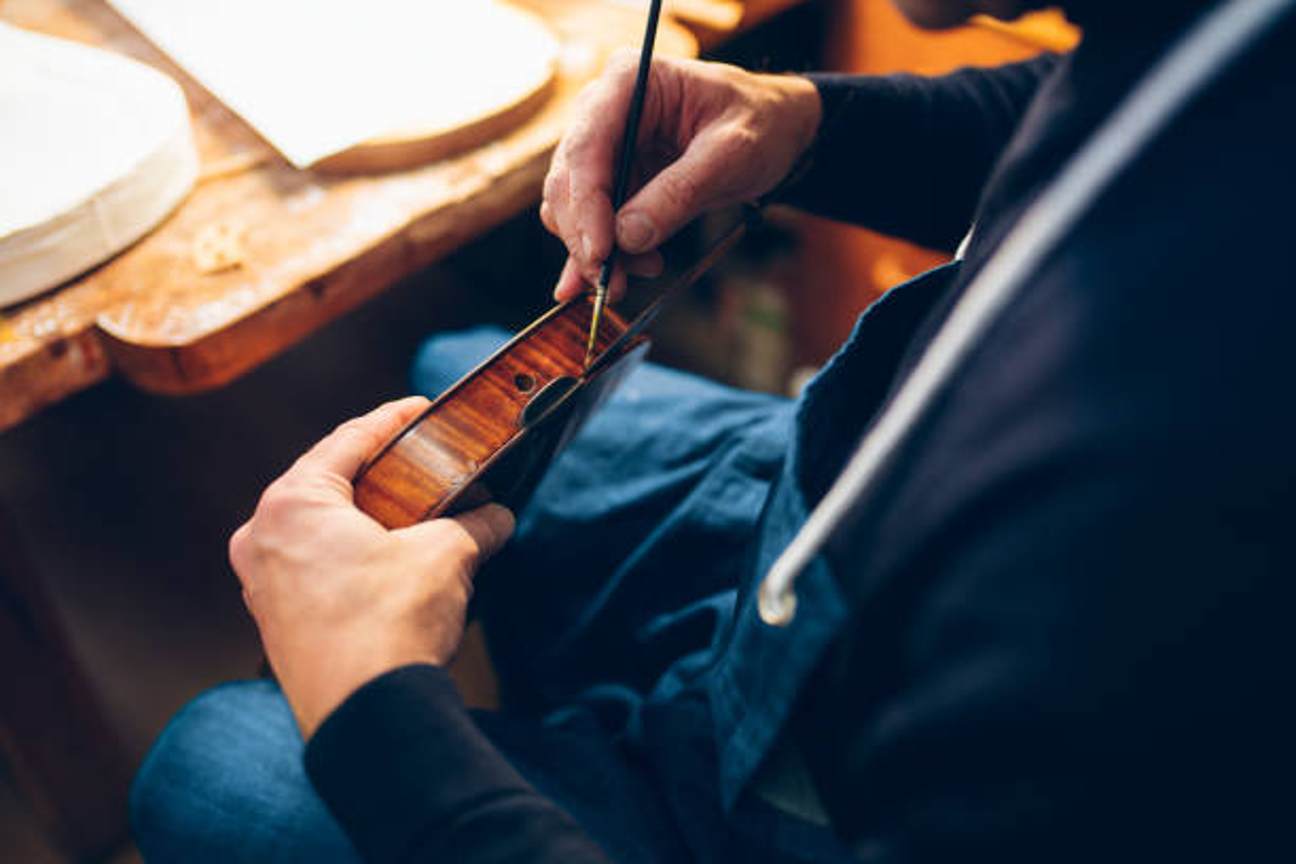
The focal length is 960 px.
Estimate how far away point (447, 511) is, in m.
0.420
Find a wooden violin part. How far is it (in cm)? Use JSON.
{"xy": [498, 422], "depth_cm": 42.3}
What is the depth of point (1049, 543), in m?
0.269
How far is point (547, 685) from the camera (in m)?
0.531
